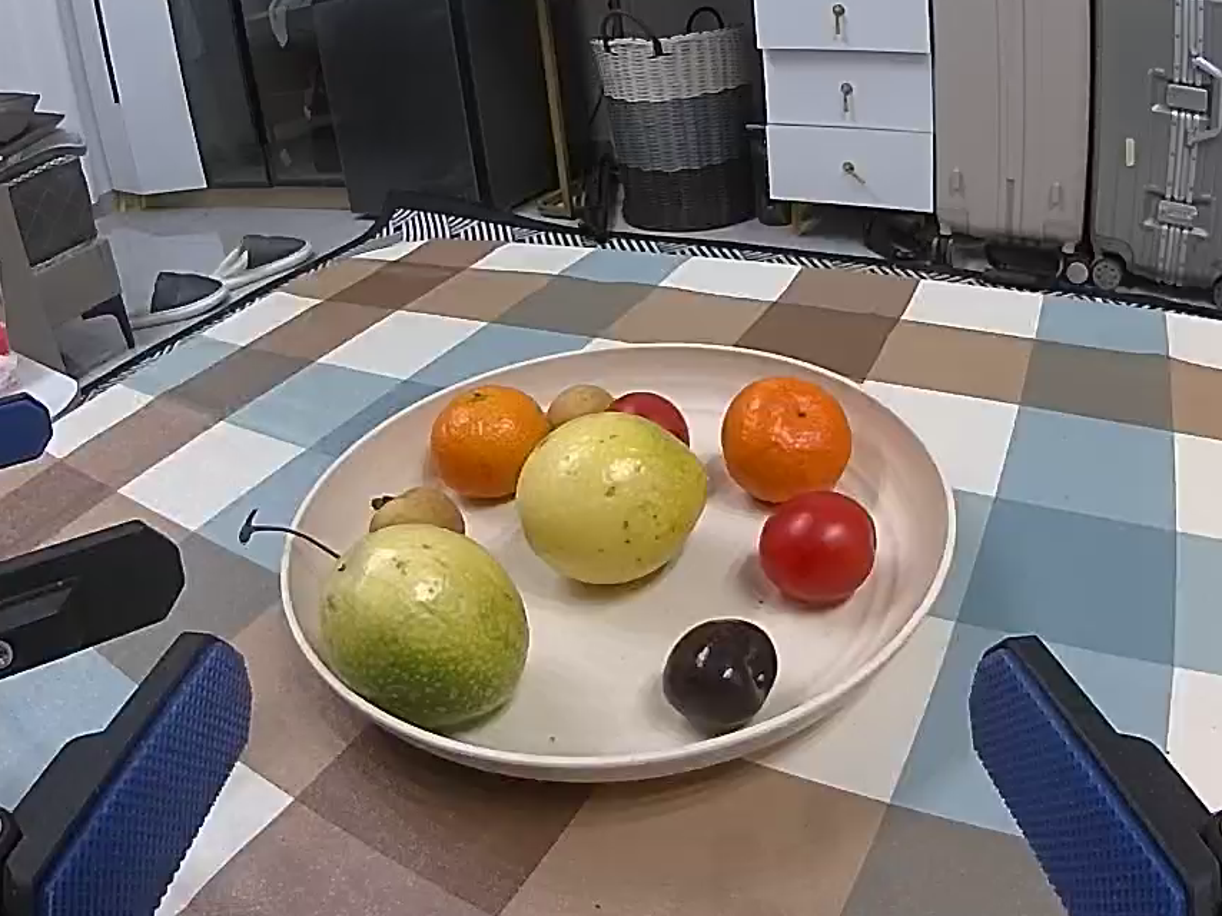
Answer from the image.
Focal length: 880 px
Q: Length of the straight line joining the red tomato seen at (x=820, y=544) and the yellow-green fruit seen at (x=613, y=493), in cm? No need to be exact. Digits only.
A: 6
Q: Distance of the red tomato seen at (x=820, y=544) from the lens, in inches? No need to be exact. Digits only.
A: 9
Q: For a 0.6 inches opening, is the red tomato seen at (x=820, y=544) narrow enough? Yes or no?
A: no
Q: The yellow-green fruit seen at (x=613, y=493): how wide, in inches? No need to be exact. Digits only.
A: 2
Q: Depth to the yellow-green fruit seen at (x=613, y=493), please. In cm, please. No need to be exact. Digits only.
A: 24
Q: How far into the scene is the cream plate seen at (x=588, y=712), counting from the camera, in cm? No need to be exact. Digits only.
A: 22
